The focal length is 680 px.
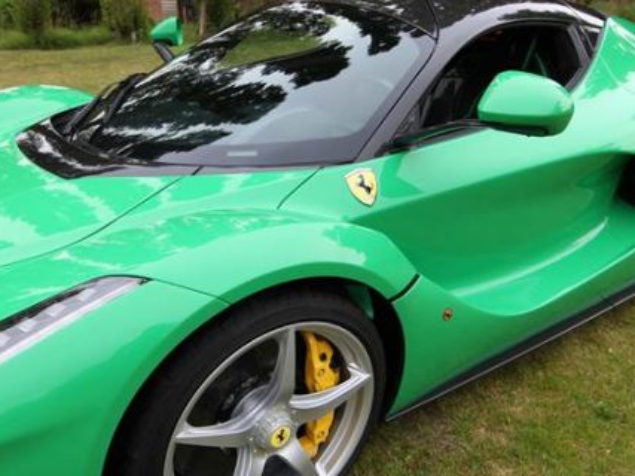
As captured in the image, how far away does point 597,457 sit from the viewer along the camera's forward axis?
6.32 ft

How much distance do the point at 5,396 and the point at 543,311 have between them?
4.82ft

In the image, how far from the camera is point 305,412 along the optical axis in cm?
157

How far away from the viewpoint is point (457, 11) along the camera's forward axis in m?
2.23

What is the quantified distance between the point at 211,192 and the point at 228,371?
42cm

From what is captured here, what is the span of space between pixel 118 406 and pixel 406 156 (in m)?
0.97

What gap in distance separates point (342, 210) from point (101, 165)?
0.67 meters

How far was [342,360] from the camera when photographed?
165cm

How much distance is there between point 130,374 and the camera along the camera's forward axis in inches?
47.9

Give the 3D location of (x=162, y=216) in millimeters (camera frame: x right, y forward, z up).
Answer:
(-347, 1514, 46)

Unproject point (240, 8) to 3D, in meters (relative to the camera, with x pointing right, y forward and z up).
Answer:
(-2.06, 18.05, 5.99)

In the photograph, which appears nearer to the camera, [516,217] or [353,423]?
[353,423]

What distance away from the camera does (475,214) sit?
1925mm

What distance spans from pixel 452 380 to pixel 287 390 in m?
0.55

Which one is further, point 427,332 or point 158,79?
point 158,79

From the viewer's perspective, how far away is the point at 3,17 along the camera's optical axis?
47.1 ft

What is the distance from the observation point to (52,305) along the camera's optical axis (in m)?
1.25

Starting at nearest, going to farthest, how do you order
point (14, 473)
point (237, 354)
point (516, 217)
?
point (14, 473) → point (237, 354) → point (516, 217)

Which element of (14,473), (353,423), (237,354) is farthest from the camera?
(353,423)

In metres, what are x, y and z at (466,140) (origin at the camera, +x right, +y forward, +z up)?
(0.40, 1.90, 0.26)

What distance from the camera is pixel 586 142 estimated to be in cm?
219

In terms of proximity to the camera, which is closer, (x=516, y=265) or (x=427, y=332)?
(x=427, y=332)

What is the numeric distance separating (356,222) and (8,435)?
35.0 inches
